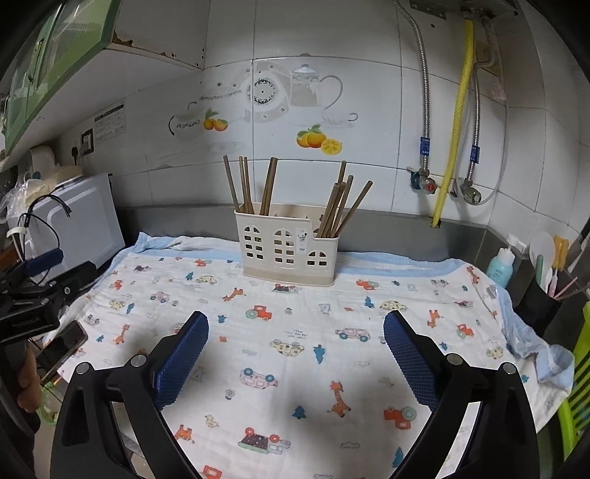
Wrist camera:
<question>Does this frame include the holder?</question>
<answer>yep</answer>
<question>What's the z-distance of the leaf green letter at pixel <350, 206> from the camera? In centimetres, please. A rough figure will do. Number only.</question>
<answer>not in frame</answer>
